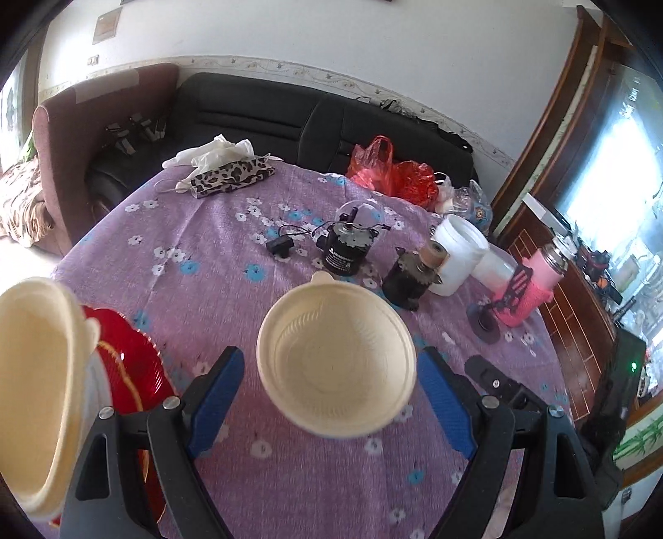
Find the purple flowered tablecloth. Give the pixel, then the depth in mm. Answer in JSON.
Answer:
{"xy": [290, 476], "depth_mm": 169}

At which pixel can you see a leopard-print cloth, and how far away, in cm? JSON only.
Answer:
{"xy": [232, 176], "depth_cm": 40.6}

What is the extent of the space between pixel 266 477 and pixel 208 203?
1.266ft

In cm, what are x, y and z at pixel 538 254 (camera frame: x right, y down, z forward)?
(35.1, -4.2, 32.5)

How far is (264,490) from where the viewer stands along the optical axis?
0.504ft

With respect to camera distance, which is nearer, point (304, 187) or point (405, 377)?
point (405, 377)

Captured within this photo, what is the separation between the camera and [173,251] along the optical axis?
0.938ft

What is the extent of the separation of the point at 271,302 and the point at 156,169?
1161mm

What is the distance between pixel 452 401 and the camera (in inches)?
3.08

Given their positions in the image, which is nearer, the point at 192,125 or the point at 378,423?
the point at 378,423

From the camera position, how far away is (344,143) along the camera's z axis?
1.169 metres

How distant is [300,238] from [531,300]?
0.407 m

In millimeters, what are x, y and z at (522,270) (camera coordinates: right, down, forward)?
(295, -14, 311)

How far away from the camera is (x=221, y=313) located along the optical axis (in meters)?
0.255

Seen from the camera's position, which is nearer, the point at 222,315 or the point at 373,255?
the point at 222,315

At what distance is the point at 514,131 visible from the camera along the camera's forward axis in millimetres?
1207

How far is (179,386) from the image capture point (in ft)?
0.621

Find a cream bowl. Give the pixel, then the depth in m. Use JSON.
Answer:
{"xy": [332, 332], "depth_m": 0.269}

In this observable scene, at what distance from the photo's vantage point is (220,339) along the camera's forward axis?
9.24 inches

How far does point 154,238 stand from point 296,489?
0.341m
